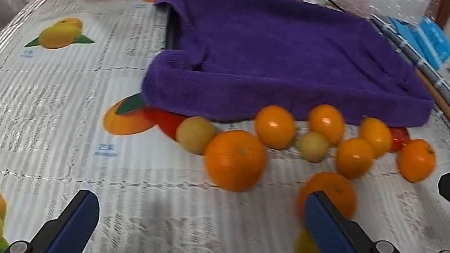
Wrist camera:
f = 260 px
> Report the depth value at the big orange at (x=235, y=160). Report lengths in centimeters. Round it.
Roughly 15 centimeters.
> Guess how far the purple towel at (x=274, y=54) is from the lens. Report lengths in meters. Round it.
0.28 meters.
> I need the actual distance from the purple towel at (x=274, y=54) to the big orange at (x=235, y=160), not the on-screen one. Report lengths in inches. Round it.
The distance is about 7 inches.
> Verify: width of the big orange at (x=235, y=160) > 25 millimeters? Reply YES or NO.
YES
